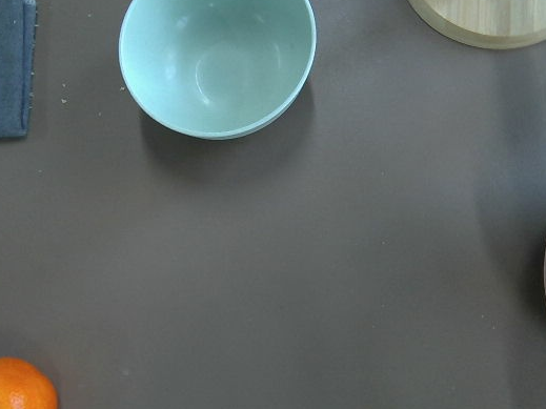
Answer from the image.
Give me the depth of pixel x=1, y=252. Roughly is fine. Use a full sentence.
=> Measured from the camera, pixel x=1, y=252 is 38 cm away.
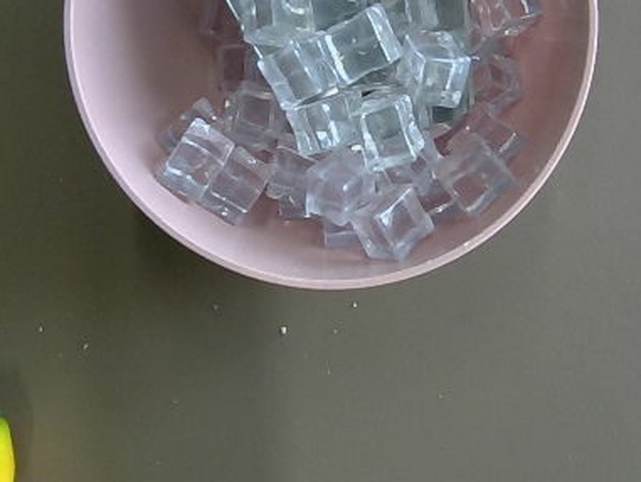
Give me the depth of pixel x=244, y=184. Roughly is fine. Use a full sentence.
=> Measured from the camera, pixel x=244, y=184 is 33 cm away.
